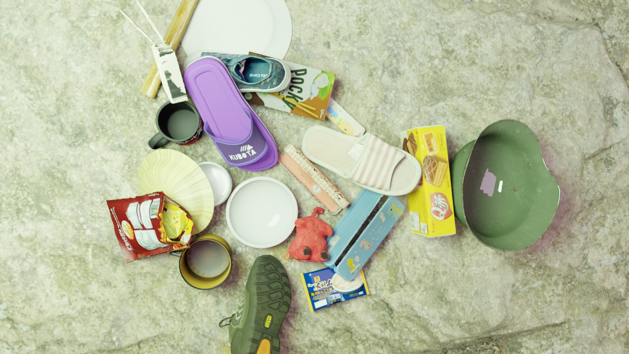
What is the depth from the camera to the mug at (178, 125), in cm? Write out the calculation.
Edges: (155, 125), (202, 125)
Real span across the line of sight ≈ 9.5 cm
Span in pixels = 202 − 155 = 47 px
Focal length ≈ 450 px
Depth = focal length × real span / span in pixels = 450 × 9.5 / 47 = 91.0 cm
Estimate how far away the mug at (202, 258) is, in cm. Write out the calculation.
Edges: (205, 234), (205, 290)
Real span across the line of sight ≈ 11.4 cm
Span in pixels = 290 − 234 = 56 px
Depth = focal length × real span / span in pixels = 450 × 11.4 / 56 = 91.6 cm
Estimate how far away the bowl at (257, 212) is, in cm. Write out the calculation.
Edges: (225, 213), (298, 213)
Real span across the line of sight ≈ 15.5 cm
Span in pixels = 298 − 225 = 73 px
Depth = focal length × real span / span in pixels = 450 × 15.5 / 73 = 95.5 cm
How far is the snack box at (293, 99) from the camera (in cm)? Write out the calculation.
Edges: (244, 94), (325, 116)
Real span across the line of sight ≈ 17.8 cm
Span in pixels = √((325 − 244)² + (116 − 94)²) = 84 px
Depth = focal length × real span / span in pixels = 450 × 17.8 / 84 = 95.4 cm
